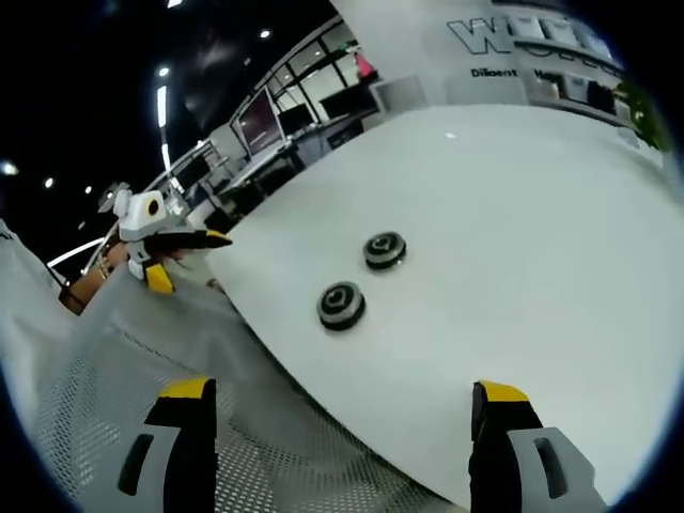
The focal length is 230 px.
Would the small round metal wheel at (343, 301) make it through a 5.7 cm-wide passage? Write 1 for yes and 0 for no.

1

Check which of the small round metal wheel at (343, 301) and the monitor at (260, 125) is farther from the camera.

monitor

